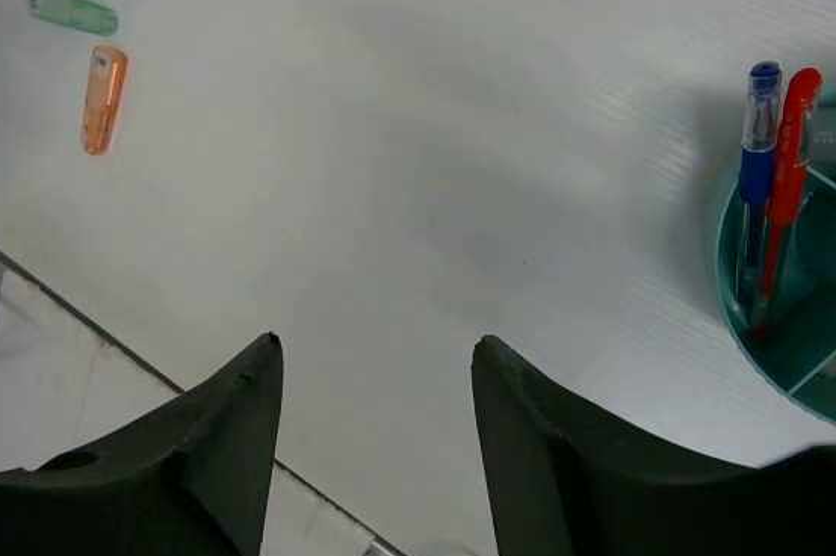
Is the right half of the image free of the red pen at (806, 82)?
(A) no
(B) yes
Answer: A
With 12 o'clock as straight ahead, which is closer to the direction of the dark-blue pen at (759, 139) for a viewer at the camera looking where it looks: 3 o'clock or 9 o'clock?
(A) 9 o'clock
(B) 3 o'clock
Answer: B
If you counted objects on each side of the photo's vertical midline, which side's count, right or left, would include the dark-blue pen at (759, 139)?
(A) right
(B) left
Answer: A
